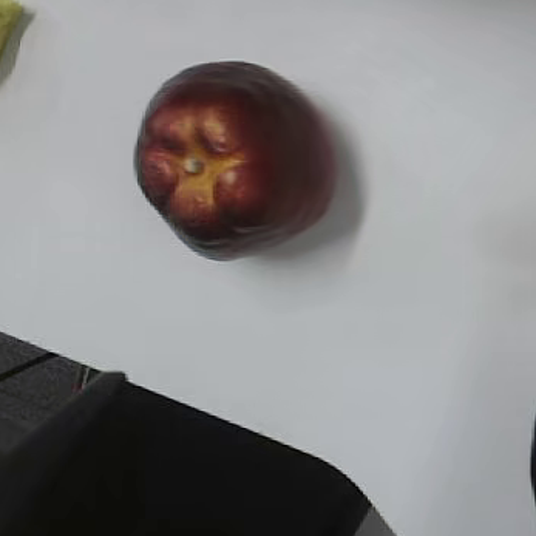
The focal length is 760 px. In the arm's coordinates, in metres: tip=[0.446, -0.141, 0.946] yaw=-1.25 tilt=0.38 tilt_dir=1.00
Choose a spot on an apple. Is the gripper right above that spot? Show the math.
Apple: at (235, 166)
Spot straight below the gripper: (445, 267)
Offset right in the image ~ -0.062 m
Offset up in the image ~ 0.041 m
Image right, in the arm's axes = (cos(yaw), sin(yaw)) = (cos(-1.25), sin(-1.25)) = (0.315, -0.949)
Image up, in the arm's axes = (-sin(yaw), cos(yaw)) = (0.949, 0.315)
Move = offset right * image right + offset up * image up = -0.062 * (0.315, -0.949) + 0.041 * (0.949, 0.315) = (0.019, 0.072) m
New position = tip + move = (0.446, -0.141) + (0.019, 0.072) = (0.465, -0.069) m
Distance to move = sqrt(0.019**2 + 0.072**2) = 0.074 m
Lined up (within 0.02 m)? 0.074 >= 0.02, so no
